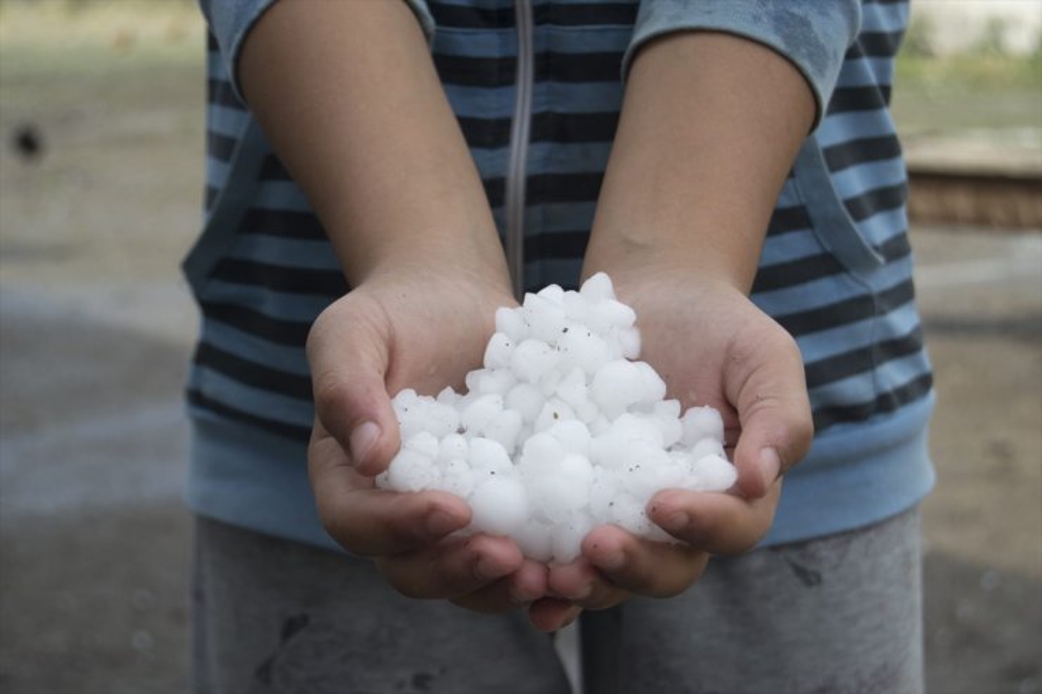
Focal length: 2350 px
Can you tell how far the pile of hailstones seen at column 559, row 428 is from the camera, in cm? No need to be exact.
74

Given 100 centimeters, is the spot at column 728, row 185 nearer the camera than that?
Yes

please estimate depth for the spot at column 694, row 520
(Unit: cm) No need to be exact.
67

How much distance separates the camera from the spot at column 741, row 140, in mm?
751

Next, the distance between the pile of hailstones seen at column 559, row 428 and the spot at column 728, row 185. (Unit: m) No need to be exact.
0.09

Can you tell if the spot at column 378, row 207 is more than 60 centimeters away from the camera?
Yes

